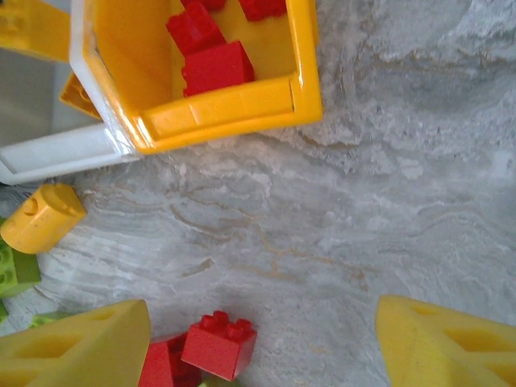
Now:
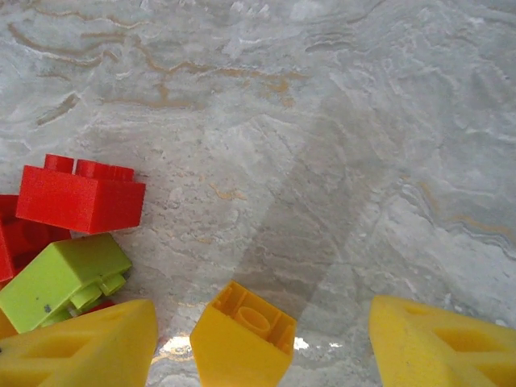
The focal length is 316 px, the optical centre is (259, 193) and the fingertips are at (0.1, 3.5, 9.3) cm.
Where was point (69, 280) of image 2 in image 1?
out of view
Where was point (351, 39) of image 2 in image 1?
[411, 248]
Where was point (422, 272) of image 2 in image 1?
out of view
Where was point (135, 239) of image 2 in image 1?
[246, 372]
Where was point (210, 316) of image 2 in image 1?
out of view
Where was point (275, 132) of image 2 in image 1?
[354, 308]
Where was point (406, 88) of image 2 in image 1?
[453, 289]
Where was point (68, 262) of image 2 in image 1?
out of view
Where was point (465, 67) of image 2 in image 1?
[497, 280]
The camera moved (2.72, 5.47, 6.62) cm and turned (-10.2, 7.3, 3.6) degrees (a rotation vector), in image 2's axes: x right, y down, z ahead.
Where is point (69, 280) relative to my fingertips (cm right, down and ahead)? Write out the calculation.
In image 1: out of view, so can't triangulate
Depth by eye ≈ 10.8 cm
Right of the camera = (x - centre x) · depth / focal length = (69 - 259) · 10.8 / 316 = -6.5 cm
Down from the camera = (y - centre y) · depth / focal length = (280 - 193) · 10.8 / 316 = 3.0 cm
Offset = (right, down, depth) - fingertips = (-6.5, 3.0, 10.8) - (0.1, 3.5, 9.3) = (-6.6, -0.5, 1.5) cm
If I closed now, would that point be between the fingertips? no
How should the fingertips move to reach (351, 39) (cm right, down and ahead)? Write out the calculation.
In image 1: (411, 248)
Lens distortion: small
Without the rotation = (411, 248) rotated by (10.2, -7.3, -3.6) degrees = (364, 182)
Disparity in y = 182 - 39 = 143 px
Pixels from centre = 182 - 193 = -11 px
Depth = (focal length · move down - pixels from centre · move ahead) / disparity = (316 · 5.47 - (-11) · 6.62) / 143 = (1728.52 - (-72.82)) / 143 = 1801.34 / 143 = 12.6 cm
Right of the camera = (x - centre x) · depth / focal length = (351 - 259) · 12.6 / 316 = 3.7 cm
Down from the camera = (y - centre y) · depth / focal length = (39 - 193) · 12.6 / 316 = -6.1 cm
Offset = (right, down, depth) - fingertips = (3.7, -6.1, 12.6) - (0.1, 3.5, 9.3) = (3.6, -9.6, 3.3) cm
If I closed now, would that point be between the fingertips? no
